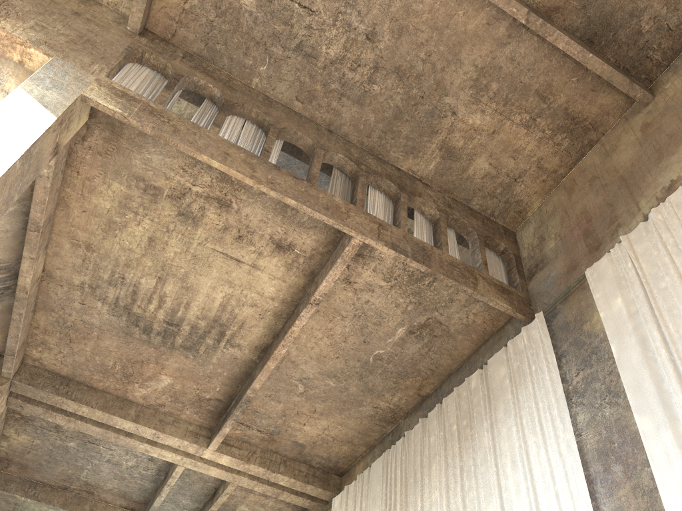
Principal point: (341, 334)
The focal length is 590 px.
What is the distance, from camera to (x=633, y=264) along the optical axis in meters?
8.42

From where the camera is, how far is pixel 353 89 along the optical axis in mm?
10474

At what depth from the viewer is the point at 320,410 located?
13.5 metres

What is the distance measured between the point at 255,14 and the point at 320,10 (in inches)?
43.1

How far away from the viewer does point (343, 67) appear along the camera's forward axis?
10219 millimetres

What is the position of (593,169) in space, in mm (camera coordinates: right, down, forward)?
(4569, -2990, 10580)

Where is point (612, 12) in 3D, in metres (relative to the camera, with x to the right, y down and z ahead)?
(4.31, -5.12, 9.30)

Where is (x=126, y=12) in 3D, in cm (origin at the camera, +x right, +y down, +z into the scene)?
(-363, -543, 988)

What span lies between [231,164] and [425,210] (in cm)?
413

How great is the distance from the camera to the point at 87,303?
11.7 metres

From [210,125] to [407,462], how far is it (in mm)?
7483

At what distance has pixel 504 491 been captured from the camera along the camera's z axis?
8.96 m

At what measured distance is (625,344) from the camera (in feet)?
26.0

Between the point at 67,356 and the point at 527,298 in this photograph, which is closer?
the point at 527,298

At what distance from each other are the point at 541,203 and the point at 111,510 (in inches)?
573

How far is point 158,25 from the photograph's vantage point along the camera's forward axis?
393 inches

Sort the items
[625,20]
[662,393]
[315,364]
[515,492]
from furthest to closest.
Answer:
[315,364] → [625,20] → [515,492] → [662,393]

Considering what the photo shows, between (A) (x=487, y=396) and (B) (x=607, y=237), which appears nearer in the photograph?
(B) (x=607, y=237)

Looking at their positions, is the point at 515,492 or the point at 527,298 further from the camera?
the point at 527,298

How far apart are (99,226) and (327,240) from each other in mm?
4032

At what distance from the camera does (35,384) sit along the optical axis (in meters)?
12.9

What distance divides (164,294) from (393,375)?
496cm

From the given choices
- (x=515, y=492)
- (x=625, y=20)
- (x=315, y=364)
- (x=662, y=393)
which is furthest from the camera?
(x=315, y=364)
